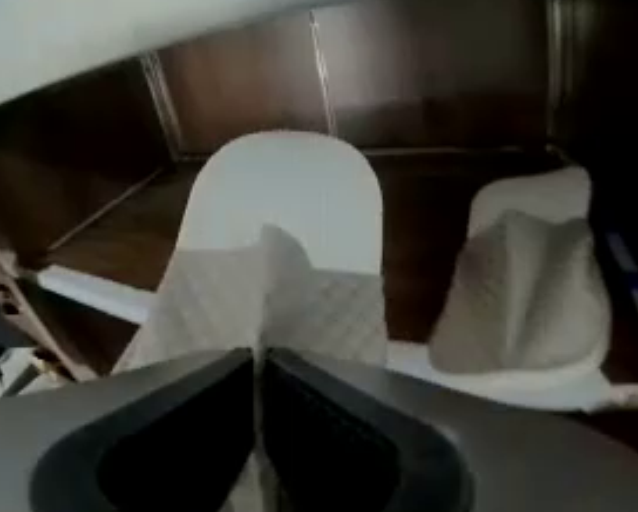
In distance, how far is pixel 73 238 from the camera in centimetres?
48.1

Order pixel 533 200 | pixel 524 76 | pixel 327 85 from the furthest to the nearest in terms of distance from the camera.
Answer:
pixel 327 85
pixel 524 76
pixel 533 200

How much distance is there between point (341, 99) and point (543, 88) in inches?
12.09

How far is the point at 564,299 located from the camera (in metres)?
0.195

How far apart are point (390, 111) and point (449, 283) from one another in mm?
335

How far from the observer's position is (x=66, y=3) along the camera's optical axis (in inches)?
4.83

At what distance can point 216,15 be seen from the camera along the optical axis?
11.3 cm

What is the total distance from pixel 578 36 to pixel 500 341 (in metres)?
0.423

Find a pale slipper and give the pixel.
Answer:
(277,205)

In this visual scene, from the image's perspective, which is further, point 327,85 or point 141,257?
point 327,85

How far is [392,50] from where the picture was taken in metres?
0.466

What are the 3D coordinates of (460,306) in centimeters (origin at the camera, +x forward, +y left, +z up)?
(23.4, -9.3, -3.5)

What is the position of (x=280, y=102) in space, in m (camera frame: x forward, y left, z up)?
(0.566, 0.063, 0.263)

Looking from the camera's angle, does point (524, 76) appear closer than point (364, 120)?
Yes

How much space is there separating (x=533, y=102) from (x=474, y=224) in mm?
306

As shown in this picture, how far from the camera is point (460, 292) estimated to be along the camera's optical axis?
0.804 feet

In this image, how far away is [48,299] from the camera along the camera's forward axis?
0.472 metres

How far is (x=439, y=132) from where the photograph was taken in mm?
524
